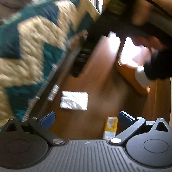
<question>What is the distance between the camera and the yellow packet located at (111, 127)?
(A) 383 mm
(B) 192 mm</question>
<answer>(A) 383 mm</answer>
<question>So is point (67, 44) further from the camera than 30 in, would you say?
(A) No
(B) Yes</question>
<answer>(A) No</answer>
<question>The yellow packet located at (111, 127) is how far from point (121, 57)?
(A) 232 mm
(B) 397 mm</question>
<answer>(B) 397 mm</answer>
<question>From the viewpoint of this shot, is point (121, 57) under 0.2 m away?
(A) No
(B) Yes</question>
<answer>(A) No</answer>
